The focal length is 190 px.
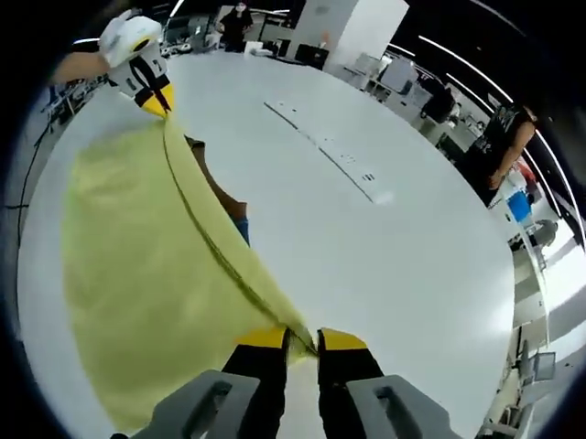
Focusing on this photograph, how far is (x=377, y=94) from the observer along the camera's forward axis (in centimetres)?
190.3

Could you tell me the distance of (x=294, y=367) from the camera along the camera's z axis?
0.12 metres

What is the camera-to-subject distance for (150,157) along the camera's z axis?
6.66 inches

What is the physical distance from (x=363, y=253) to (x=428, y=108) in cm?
216.1

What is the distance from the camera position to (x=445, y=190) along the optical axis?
1.195 feet

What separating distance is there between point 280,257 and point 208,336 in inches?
3.41

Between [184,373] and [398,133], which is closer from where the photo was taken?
[184,373]

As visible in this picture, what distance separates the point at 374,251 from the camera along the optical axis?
0.20 m

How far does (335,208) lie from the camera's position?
21.1cm

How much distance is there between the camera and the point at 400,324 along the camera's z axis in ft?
0.53

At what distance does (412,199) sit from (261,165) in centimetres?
24.0

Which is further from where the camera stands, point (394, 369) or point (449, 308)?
point (449, 308)

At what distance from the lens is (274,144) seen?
0.801ft

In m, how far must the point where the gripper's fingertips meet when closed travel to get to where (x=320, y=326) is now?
0.02

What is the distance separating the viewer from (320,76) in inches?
25.36

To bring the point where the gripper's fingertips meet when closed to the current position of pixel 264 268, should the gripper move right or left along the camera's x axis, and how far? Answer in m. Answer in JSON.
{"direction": "left", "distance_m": 0.040}

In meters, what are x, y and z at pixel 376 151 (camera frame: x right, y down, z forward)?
(0.146, -0.169, 0.329)

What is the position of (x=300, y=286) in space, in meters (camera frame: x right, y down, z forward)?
(0.000, 0.039, 0.154)

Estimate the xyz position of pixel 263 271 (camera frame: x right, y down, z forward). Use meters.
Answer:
(-0.029, 0.025, 0.146)

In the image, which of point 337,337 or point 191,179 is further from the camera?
point 191,179

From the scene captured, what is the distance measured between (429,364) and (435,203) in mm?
287

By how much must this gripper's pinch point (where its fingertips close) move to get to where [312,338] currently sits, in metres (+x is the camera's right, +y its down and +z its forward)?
(-0.003, 0.018, 0.001)

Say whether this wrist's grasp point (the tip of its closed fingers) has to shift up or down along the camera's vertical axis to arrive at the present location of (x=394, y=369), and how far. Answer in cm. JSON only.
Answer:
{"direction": "down", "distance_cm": 6.6}

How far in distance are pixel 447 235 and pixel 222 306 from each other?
343mm

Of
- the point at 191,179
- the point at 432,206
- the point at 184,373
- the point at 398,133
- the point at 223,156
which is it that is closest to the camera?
the point at 184,373

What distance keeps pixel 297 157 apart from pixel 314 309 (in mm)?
189

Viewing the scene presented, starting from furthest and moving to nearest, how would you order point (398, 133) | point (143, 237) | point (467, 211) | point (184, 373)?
point (398, 133)
point (467, 211)
point (143, 237)
point (184, 373)
